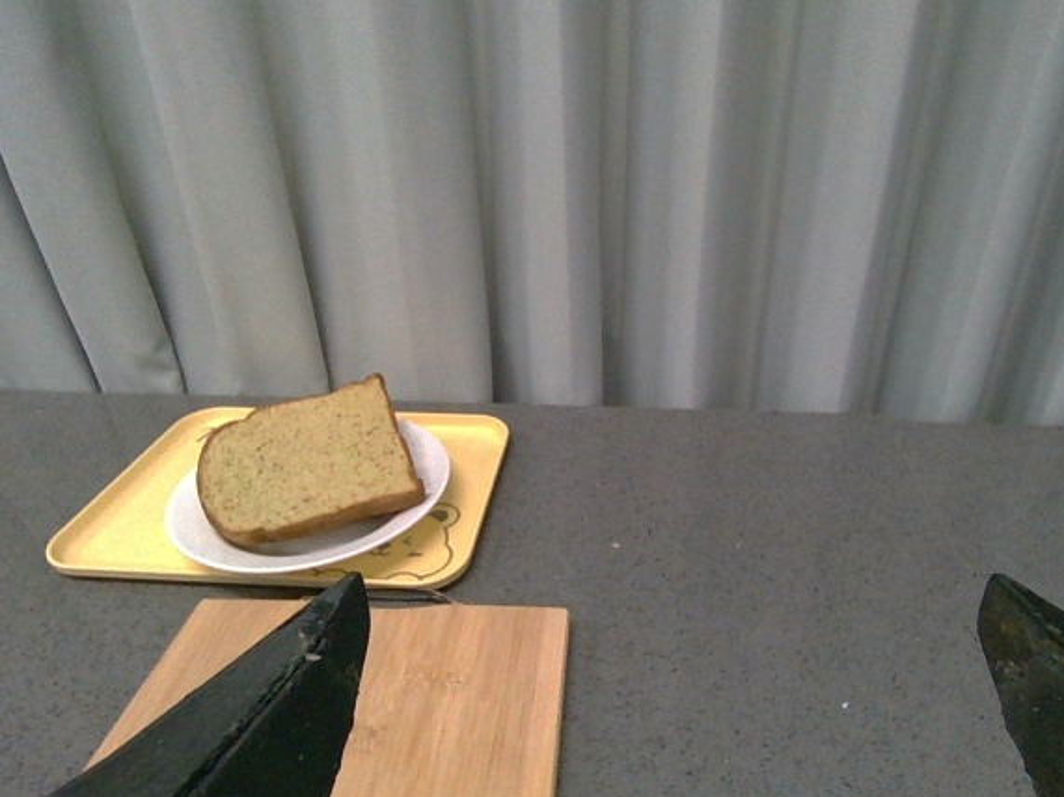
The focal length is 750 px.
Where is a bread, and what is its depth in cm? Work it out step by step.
Position in the image: (312, 464)
Endpoints: (200, 497), (401, 438)
Span in pixels = √((401 − 200)² + (497 − 438)²) = 209 px
Actual span ≈ 14.3 cm
Depth = focal length × actual span ÷ span in pixels = 750 × 14.3 ÷ 209 = 51.3 cm
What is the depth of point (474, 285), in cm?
68.3
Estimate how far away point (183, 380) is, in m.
0.751
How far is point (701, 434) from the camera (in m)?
0.694
